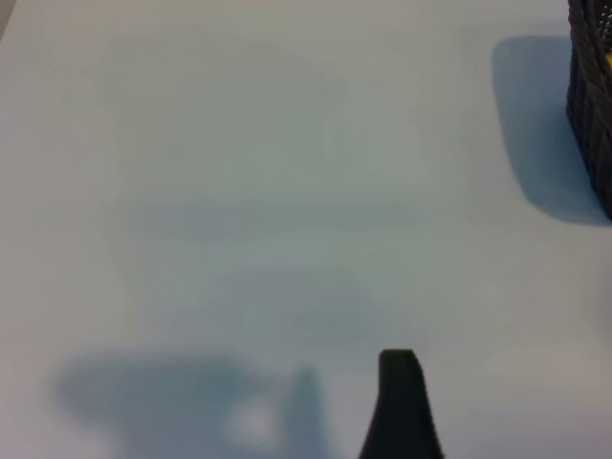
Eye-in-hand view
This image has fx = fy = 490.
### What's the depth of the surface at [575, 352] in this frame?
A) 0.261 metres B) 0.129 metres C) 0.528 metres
A) 0.261 metres

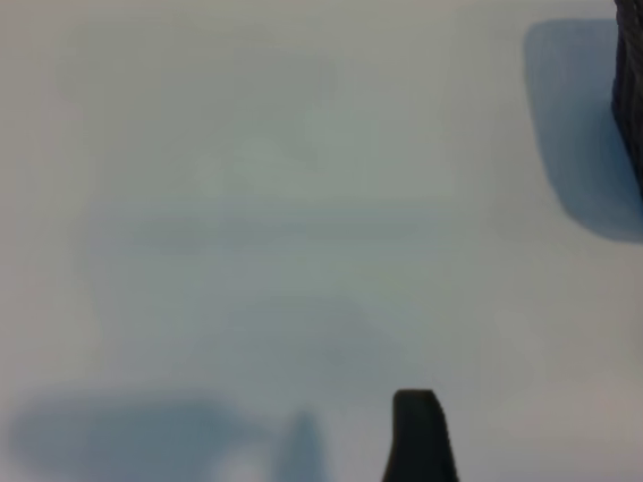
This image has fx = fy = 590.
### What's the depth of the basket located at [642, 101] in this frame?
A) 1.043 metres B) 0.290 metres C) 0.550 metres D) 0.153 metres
B) 0.290 metres

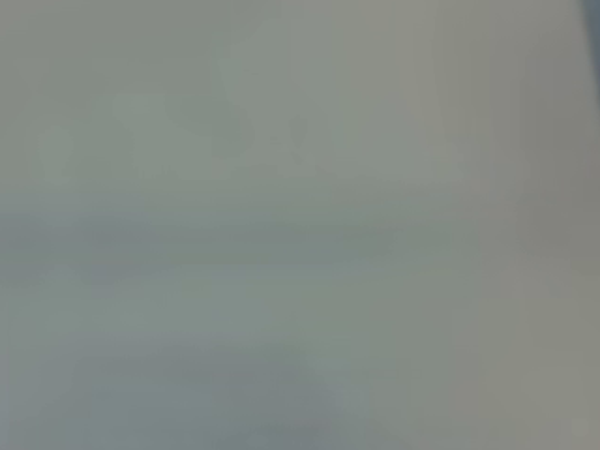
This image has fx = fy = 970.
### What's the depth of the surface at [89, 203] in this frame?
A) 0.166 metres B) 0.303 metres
B) 0.303 metres

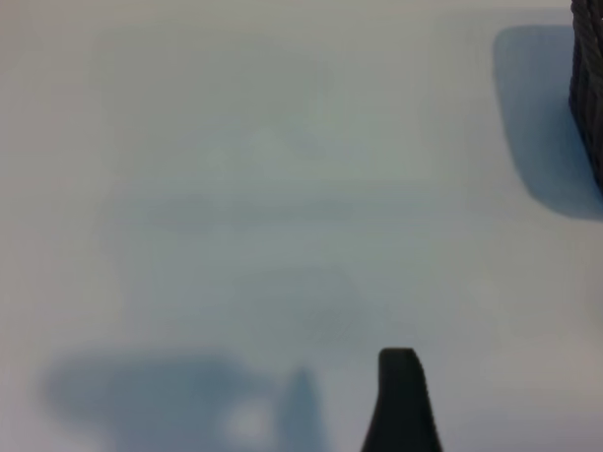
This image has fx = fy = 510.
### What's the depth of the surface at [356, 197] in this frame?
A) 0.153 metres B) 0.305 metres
B) 0.305 metres

